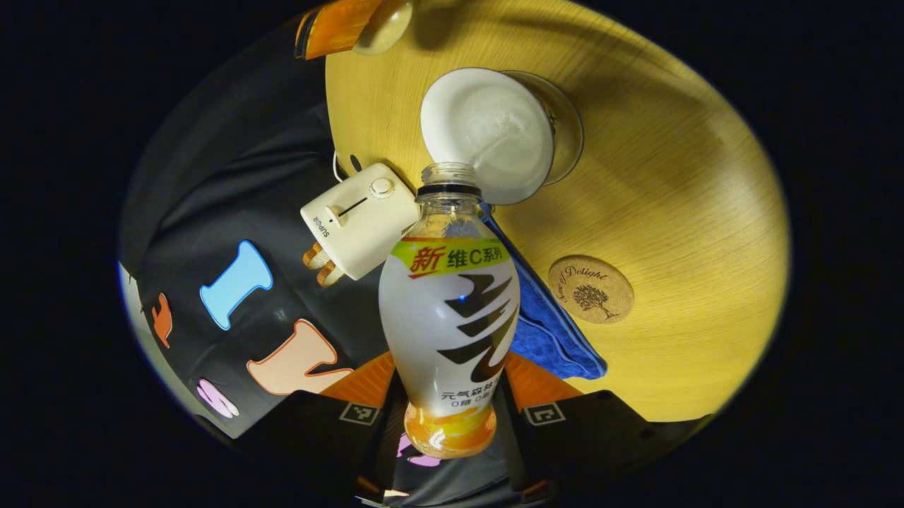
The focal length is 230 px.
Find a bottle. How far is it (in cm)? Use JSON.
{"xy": [450, 291], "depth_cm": 7.3}
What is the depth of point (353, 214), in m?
0.277
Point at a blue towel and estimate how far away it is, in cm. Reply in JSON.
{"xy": [551, 343], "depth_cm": 27.8}
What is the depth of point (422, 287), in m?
0.075
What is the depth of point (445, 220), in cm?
9.0
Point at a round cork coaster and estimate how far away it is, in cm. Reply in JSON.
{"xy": [591, 288], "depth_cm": 17.3}
